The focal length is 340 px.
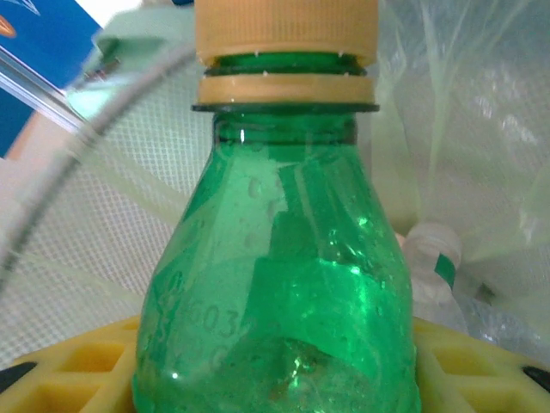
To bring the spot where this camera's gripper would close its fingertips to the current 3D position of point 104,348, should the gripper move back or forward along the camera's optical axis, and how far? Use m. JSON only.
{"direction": "back", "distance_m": 0.022}

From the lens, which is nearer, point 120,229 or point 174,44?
point 120,229

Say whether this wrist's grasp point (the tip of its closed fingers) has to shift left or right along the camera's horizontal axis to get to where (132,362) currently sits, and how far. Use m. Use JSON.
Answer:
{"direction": "left", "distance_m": 0.028}

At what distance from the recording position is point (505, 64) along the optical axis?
0.111 m

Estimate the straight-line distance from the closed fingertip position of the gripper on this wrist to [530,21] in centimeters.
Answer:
11.4

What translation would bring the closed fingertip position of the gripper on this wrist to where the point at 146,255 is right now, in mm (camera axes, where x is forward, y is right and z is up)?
(99, -74, 6)

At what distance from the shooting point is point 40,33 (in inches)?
16.80

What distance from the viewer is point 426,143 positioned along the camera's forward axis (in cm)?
17.2

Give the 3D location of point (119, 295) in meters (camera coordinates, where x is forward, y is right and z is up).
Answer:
(0.179, -0.082, -0.047)

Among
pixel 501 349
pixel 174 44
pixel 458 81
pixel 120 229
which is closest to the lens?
pixel 501 349

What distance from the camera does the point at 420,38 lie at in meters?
0.123

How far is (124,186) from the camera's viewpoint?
0.173 m

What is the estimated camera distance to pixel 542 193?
5.40 inches

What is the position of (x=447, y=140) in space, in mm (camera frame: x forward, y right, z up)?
(162, 84, 32)

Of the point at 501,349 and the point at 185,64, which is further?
the point at 185,64

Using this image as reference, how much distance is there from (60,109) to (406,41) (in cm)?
64.4

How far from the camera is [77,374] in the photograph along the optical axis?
0.060m

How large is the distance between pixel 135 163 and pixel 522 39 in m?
0.164

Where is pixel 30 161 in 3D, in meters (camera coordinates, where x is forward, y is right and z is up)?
(0.586, -0.426, 0.079)

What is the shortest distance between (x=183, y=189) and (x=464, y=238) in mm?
180

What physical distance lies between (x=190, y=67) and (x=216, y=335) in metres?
0.135

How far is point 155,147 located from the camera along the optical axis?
0.171 meters

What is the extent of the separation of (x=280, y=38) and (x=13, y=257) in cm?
15.7

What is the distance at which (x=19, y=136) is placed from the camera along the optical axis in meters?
0.566

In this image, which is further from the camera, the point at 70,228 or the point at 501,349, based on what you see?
the point at 70,228

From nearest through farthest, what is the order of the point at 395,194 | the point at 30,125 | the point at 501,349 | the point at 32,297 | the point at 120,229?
the point at 501,349
the point at 32,297
the point at 120,229
the point at 395,194
the point at 30,125

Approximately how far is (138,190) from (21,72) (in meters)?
0.522
